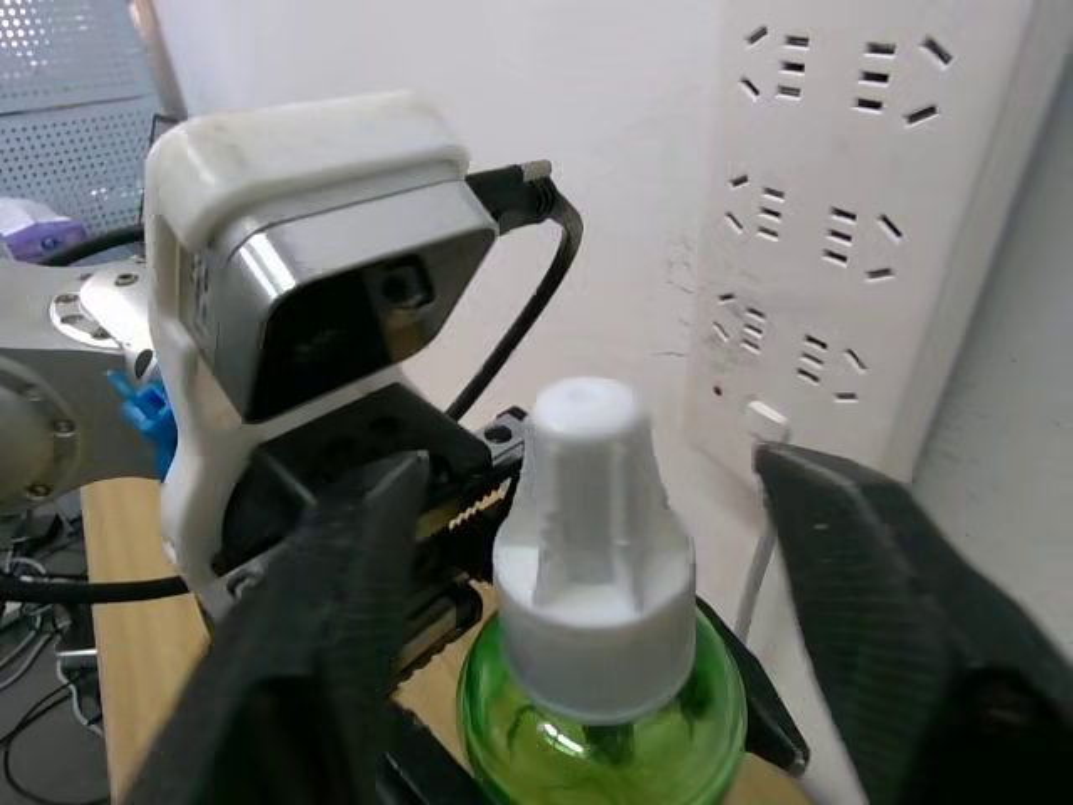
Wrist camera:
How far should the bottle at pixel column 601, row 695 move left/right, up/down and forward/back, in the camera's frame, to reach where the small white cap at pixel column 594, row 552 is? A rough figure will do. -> 0 cm to the left, 2 cm up and 1 cm back
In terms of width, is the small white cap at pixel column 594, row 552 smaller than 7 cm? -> yes
